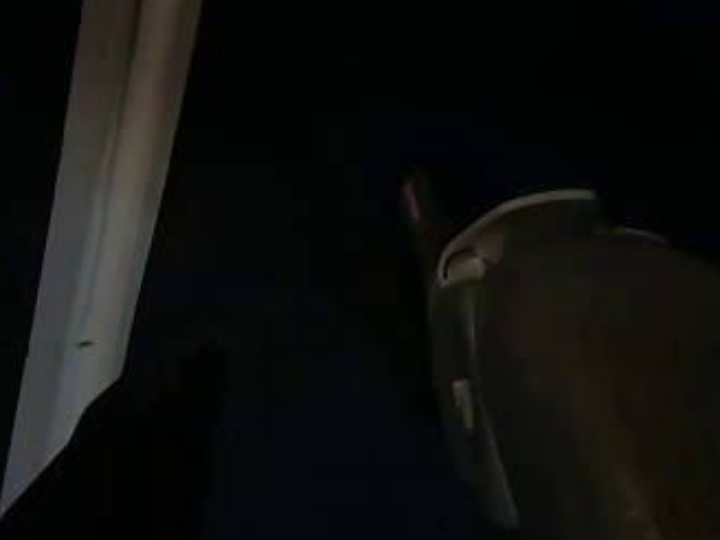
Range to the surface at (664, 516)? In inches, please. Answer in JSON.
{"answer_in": 4.3}
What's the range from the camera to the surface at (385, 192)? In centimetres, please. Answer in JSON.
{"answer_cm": 55.3}
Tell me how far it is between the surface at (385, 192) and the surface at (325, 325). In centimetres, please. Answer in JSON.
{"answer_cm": 9.0}
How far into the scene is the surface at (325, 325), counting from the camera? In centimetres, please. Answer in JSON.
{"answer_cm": 55.9}
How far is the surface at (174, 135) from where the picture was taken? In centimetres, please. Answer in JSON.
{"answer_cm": 54.1}
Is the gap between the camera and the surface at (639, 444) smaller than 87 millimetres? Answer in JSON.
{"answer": false}
